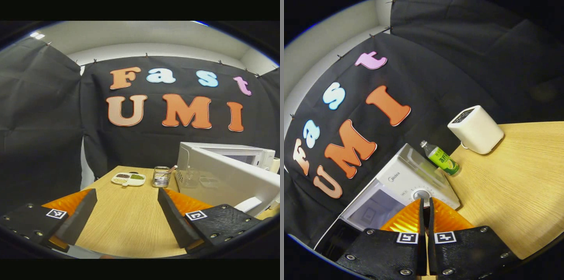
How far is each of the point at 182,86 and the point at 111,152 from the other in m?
0.847

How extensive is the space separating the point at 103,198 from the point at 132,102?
779 millimetres

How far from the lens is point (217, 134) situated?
82.8cm

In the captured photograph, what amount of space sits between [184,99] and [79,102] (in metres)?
0.905

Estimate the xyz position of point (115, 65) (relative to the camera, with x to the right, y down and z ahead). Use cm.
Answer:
(-20.5, -79.8, 95.7)

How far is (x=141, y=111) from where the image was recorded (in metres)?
0.904

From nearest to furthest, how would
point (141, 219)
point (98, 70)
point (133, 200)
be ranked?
point (141, 219) → point (133, 200) → point (98, 70)

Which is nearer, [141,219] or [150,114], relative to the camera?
[141,219]

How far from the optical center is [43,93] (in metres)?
0.581

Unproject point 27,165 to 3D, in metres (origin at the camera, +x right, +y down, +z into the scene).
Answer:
(-0.626, 0.160, 0.474)

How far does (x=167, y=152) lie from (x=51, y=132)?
83.7 centimetres

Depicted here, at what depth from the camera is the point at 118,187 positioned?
1.687ft

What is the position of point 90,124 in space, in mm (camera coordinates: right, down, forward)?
(-431, -156, 1019)

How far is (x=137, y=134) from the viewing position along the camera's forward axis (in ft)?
3.024

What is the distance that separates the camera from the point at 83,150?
101.7 cm

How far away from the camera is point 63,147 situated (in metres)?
0.785

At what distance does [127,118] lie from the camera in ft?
3.045

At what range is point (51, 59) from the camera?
0.583 metres

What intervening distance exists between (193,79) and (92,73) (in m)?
0.932

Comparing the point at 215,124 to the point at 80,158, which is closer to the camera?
the point at 215,124

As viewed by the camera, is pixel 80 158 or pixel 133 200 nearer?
pixel 133 200

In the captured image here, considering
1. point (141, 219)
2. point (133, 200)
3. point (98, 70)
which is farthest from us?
point (98, 70)

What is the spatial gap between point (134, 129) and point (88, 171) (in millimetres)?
609
